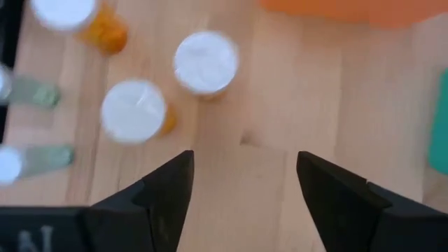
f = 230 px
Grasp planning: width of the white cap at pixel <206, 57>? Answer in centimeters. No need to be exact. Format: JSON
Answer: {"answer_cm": 4}
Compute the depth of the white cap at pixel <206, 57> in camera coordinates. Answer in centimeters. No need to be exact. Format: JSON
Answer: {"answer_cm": 16}
